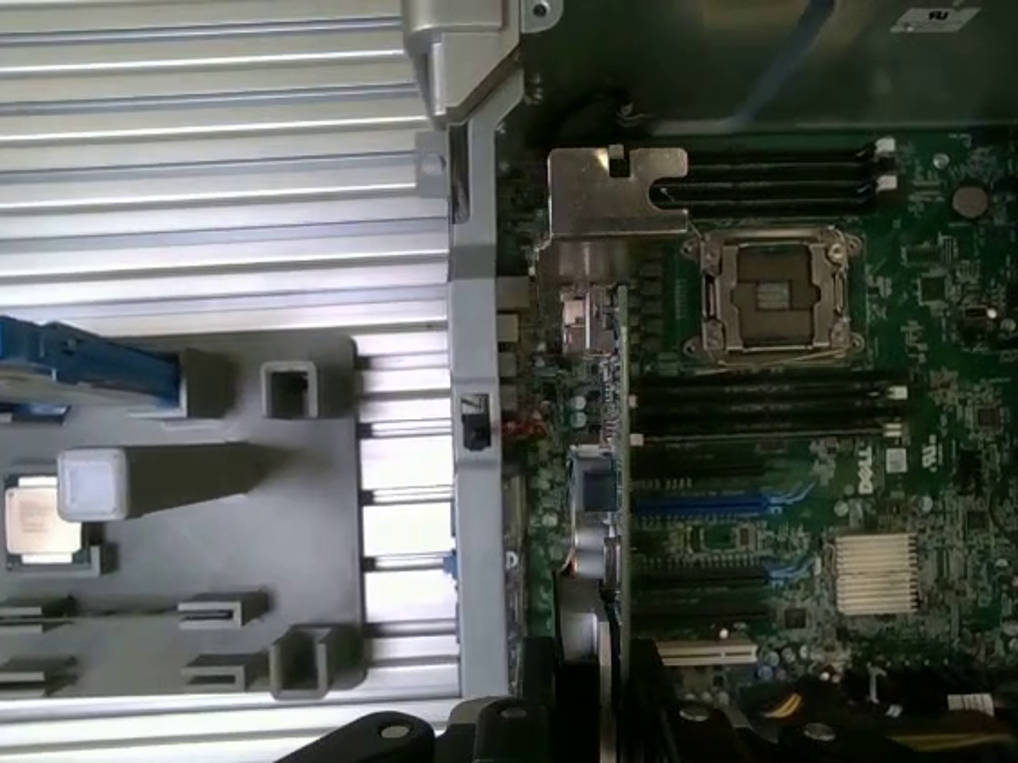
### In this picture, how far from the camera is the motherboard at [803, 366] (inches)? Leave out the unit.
15.7

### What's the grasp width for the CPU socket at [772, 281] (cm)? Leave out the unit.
8.0

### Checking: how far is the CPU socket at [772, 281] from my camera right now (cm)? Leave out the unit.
39.6

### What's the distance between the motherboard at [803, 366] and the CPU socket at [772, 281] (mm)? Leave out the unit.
50

